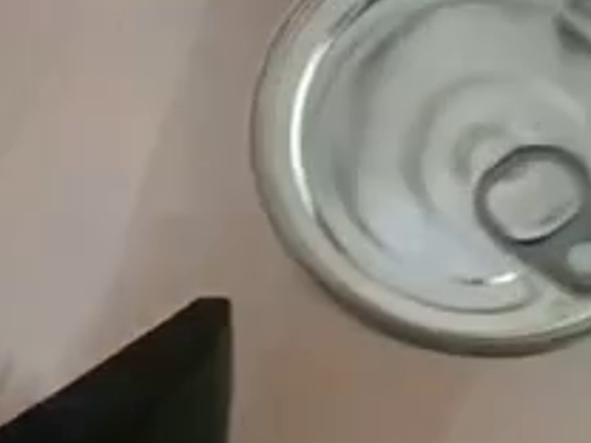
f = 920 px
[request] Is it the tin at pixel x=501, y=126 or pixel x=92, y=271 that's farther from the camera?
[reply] pixel x=92, y=271
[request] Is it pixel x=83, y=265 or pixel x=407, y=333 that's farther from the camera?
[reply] pixel x=83, y=265
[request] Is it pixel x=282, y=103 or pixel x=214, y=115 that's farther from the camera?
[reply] pixel x=214, y=115
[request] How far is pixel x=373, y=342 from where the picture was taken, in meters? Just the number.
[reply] 0.240
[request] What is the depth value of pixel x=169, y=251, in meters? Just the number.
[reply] 0.237
